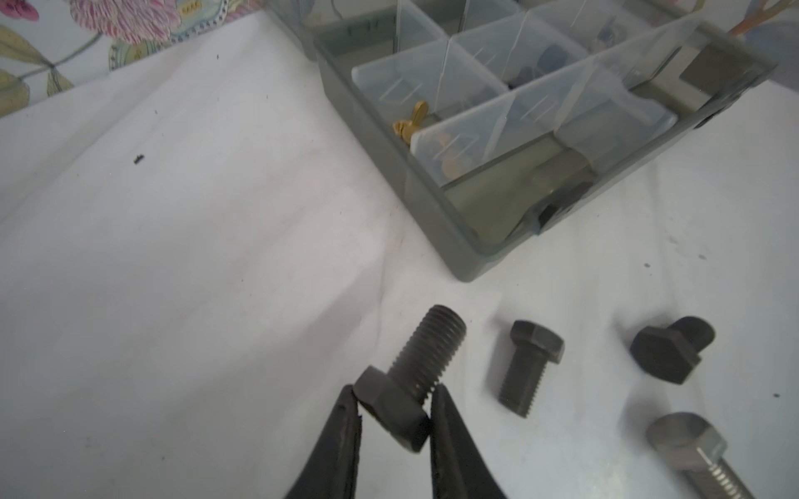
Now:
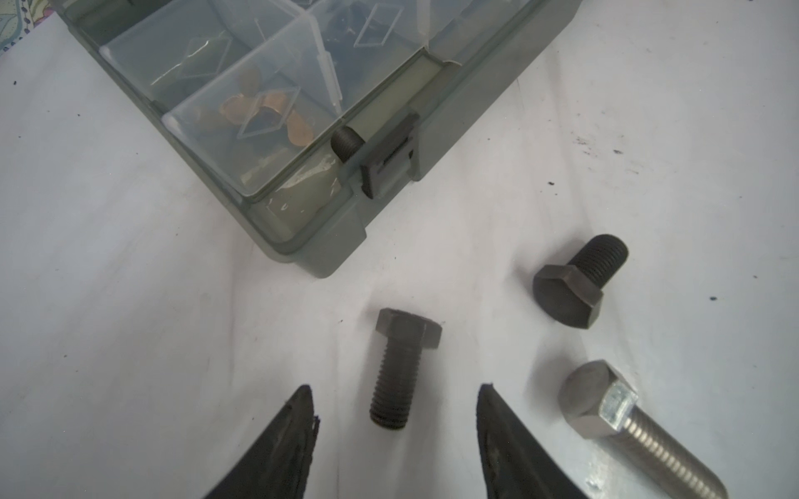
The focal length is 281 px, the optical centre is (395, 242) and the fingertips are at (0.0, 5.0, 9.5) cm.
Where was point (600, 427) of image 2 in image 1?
[693, 460]
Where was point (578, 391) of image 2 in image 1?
[670, 431]
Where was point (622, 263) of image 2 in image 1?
[710, 341]
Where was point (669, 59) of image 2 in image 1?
[746, 196]
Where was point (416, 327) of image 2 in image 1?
[556, 341]
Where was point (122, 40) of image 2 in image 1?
[366, 68]
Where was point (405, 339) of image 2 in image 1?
[546, 347]
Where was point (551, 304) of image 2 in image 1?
[649, 358]
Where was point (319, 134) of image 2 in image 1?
[464, 172]
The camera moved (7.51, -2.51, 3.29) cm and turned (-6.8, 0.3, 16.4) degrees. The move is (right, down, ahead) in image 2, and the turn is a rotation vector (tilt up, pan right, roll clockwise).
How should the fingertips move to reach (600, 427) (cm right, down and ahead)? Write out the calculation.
Match in image 1: (693, 460)
Lens distortion: small
With the camera's turn undone = (693, 460) rotated by (6.8, -0.3, -16.4) degrees = (713, 327)
Shift in x = 713 - 600 = 113 px
Pixels from centre = 713 - 395 = 318 px
Depth = (focal length * move right - pixels from centre * move ahead) / shift = (281 * 7.51 - 318 * 3.29) / 113 = (2110.31 - 1046.22) / 113 = 1064.09 / 113 = 9.4 cm
Right of the camera ≈ 6.9 cm
Down from the camera ≈ 5.8 cm
From the fingertips = (right, down, depth) - fingertips = (6.9, 5.8, 9.4) - (0.0, 5.0, 9.5) = (6.9, 0.8, -0.1) cm
If I closed now, would that point be between the fingertips? no
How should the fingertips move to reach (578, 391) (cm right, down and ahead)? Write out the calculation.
Match in image 1: (670, 431)
Lens distortion: small
With the camera's turn undone = (670, 431) rotated by (6.8, -0.3, -16.4) degrees = (688, 308)
Shift in x = 688 - 578 = 110 px
Pixels from centre = 688 - 395 = 293 px
Depth = (focal length * move right - pixels from centre * move ahead) / shift = (281 * 7.51 - 293 * 3.29) / 110 = (2110.31 - 963.97) / 110 = 1146.34 / 110 = 10.4 cm
Right of the camera ≈ 6.8 cm
Down from the camera ≈ 5.2 cm
From the fingertips = (right, down, depth) - fingertips = (6.8, 5.2, 10.4) - (0.0, 5.0, 9.5) = (6.8, 0.2, 0.9) cm
If I closed now, would that point be between the fingertips? no
